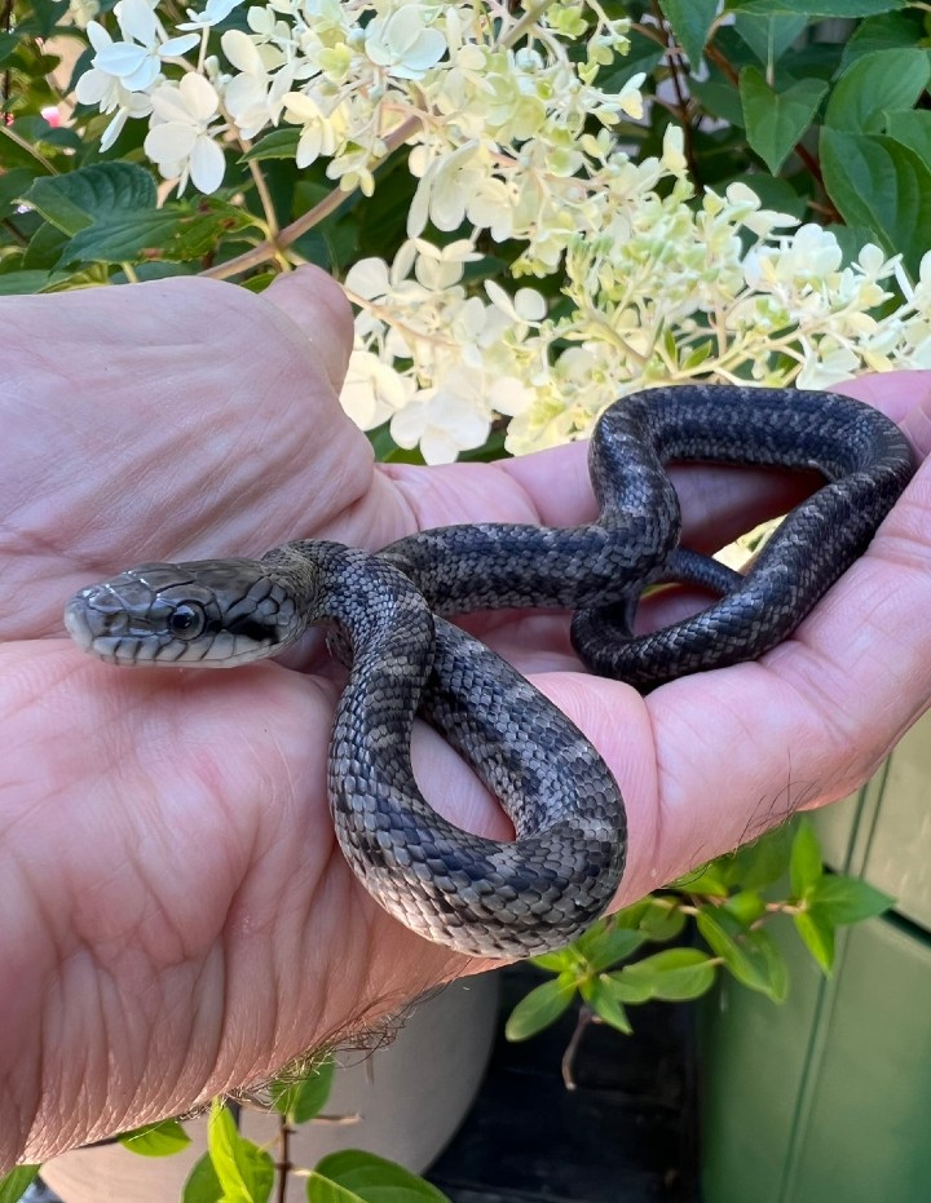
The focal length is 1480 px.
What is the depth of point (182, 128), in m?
0.240
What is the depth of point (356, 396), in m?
0.288
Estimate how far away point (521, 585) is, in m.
0.281
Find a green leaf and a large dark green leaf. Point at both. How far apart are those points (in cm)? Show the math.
Green leaf: at (157, 234), depth ≈ 24.0 cm
Large dark green leaf: at (92, 194), depth ≈ 24.0 cm
Gap in the image plane ≈ 1.3 cm
Depth gap = 24.0 - 24.0 = 0.0 cm
Total distance = √(gap in the image plane² + depth gap²) = √(1.3² + 0.0²) = 1.3 cm
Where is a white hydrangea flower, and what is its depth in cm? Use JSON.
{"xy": [186, 133], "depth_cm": 24.1}
